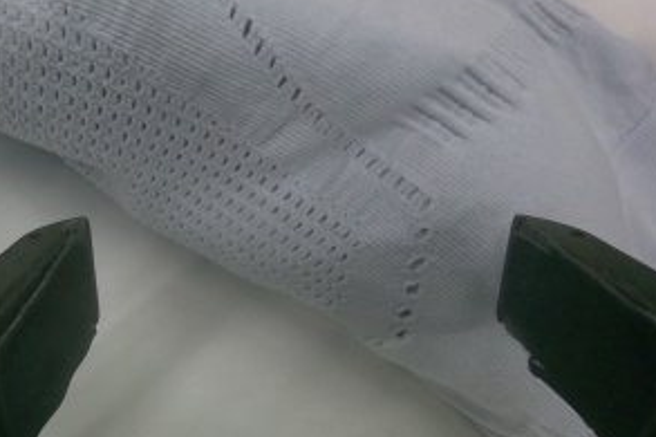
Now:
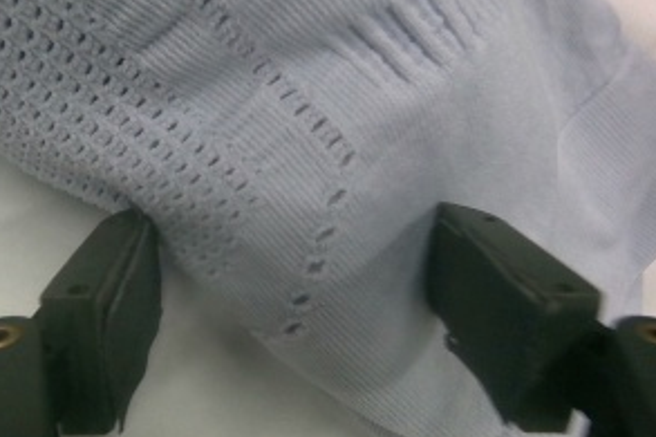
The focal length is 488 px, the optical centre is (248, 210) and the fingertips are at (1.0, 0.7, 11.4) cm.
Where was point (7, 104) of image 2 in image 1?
[166, 189]
